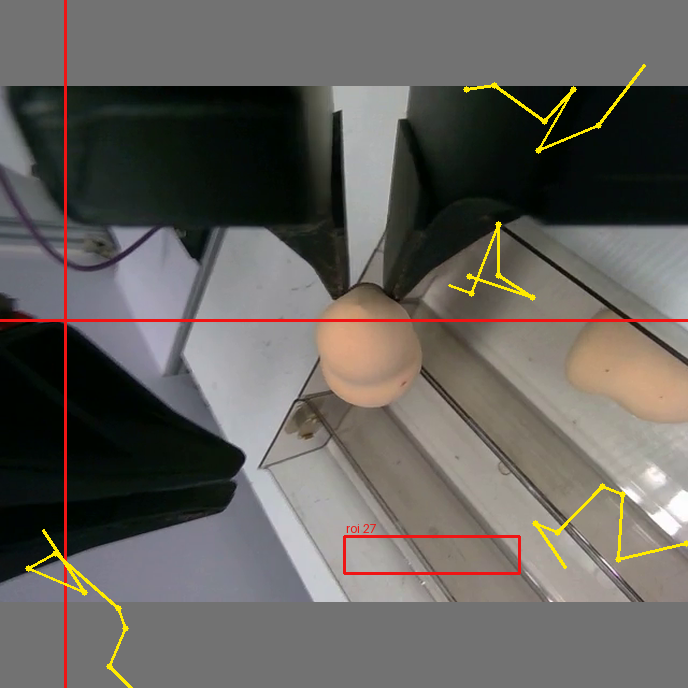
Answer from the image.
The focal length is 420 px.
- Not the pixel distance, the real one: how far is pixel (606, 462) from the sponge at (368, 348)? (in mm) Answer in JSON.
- {"result_mm": 159}
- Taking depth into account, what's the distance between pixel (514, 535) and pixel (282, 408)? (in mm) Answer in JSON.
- {"result_mm": 229}
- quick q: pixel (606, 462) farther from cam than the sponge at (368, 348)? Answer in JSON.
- {"result": true}
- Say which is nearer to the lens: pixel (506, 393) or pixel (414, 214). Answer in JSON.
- {"result": "pixel (414, 214)"}
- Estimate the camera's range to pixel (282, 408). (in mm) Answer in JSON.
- {"result_mm": 403}
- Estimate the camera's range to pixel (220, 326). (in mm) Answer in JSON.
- {"result_mm": 471}
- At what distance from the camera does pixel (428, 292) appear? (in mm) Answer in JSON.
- {"result_mm": 278}
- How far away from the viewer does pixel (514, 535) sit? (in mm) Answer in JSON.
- {"result_mm": 251}
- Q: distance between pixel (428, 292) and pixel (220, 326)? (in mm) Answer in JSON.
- {"result_mm": 276}
